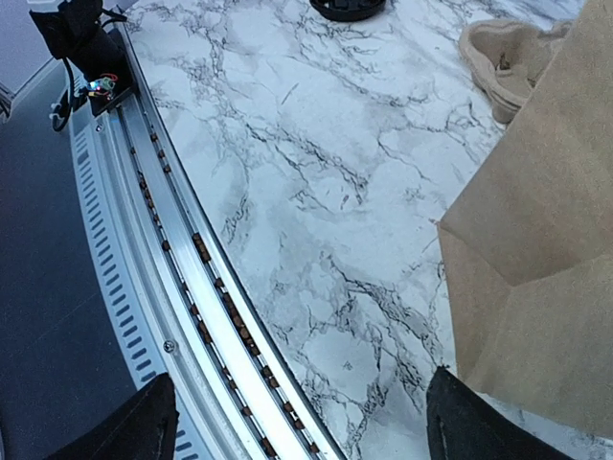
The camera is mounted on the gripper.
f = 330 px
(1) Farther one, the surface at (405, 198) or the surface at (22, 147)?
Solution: surface at (22, 147)
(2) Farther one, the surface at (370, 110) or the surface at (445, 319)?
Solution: surface at (370, 110)
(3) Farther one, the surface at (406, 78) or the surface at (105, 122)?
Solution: surface at (105, 122)
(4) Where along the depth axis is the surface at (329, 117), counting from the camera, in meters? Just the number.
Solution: 0.278
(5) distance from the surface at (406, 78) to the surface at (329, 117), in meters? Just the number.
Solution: 0.086
